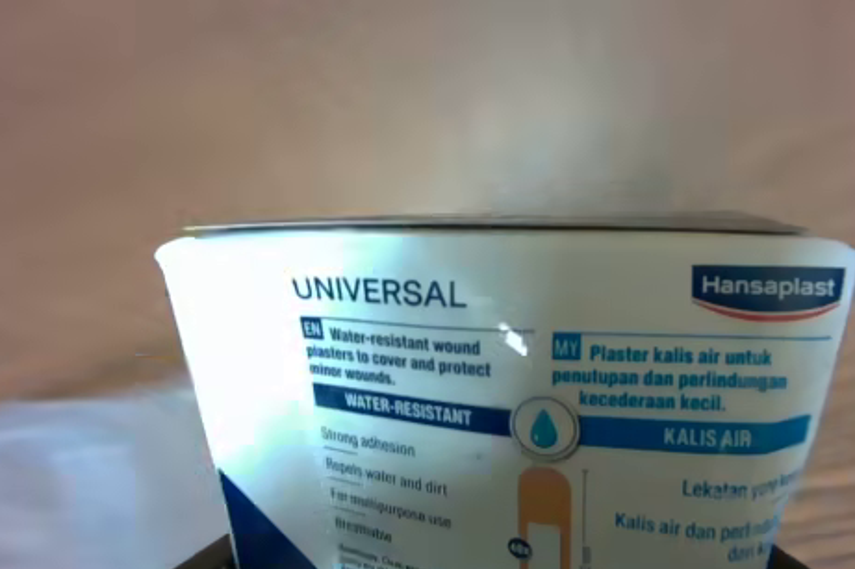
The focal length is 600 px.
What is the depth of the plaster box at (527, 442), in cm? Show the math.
Physical span ≈ 7.5 cm
Endpoints: (208, 442), (811, 442)
Span in pixels = 811 - 208 = 603 px
Distance from the camera = focal length * physical span / span in pixels = 600 * 7.5 / 603 = 7.5 cm
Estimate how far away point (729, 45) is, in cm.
18.6
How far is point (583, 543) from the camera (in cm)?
7.3
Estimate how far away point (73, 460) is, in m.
0.23
